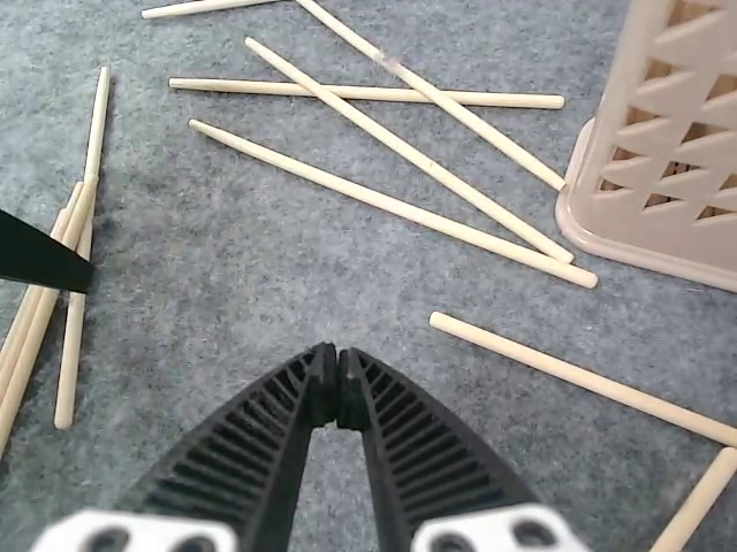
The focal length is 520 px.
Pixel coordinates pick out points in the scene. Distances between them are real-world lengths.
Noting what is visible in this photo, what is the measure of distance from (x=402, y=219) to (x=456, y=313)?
4.8 cm

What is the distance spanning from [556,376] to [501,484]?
10.0 centimetres

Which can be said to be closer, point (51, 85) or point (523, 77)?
point (523, 77)

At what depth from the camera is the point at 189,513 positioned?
7.7 centimetres

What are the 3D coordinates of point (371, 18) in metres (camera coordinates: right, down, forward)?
(-0.005, -0.138, 0.278)

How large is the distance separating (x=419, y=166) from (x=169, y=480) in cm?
17.0

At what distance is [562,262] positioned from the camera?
0.192m

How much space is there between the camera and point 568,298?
18.8 centimetres

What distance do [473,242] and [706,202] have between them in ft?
0.252

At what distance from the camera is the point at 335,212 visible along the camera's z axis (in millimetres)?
219

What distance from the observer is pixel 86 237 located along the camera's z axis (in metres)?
0.225

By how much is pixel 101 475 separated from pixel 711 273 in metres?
0.220

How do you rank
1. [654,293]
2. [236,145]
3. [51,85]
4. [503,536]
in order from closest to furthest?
[503,536]
[654,293]
[236,145]
[51,85]

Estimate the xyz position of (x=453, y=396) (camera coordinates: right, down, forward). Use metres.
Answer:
(0.025, 0.041, 0.176)

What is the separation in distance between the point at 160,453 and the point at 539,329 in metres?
0.138

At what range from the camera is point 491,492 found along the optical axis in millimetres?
82

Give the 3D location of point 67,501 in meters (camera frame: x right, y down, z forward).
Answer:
(-0.105, 0.076, 0.174)

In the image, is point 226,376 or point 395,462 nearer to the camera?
point 395,462

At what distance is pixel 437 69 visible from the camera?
0.254m

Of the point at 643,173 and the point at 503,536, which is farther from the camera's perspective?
the point at 643,173

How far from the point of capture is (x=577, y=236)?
0.641 feet

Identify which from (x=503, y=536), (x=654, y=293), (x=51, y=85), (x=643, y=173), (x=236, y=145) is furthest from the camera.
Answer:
(x=51, y=85)

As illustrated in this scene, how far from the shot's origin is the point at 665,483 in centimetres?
15.6
